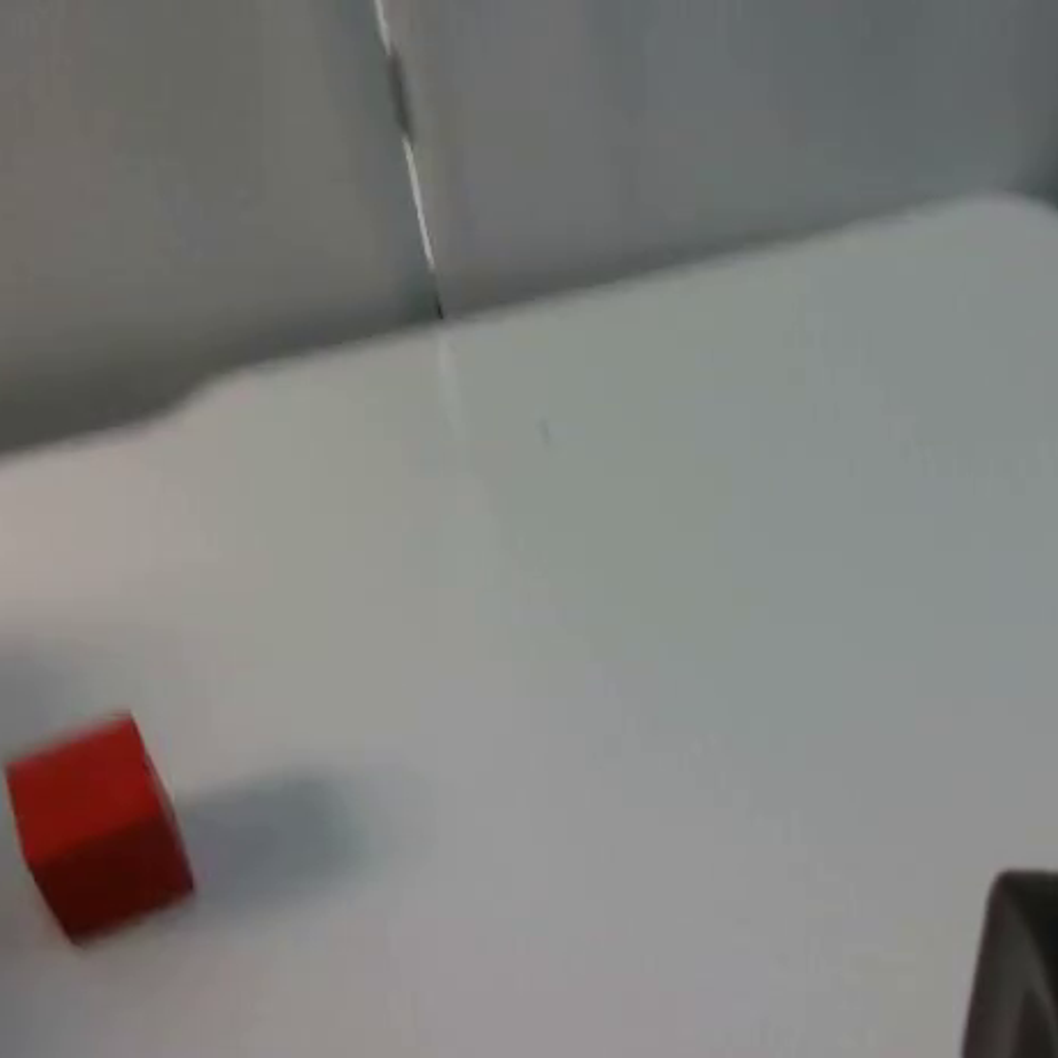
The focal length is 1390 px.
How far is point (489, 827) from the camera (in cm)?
54.2
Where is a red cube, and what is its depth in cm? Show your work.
Location: (92, 808)
Edges: (60, 745), (133, 916)
Size in pixels = sqrt((133 - 60)^2 + (916 - 745)^2) = 186 px
Physical size: about 6.9 cm
Depth = focal length * physical size / size in pixels = 1390 * 6.9 / 186 = 51.6 cm
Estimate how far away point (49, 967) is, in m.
0.518
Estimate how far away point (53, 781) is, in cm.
51.7
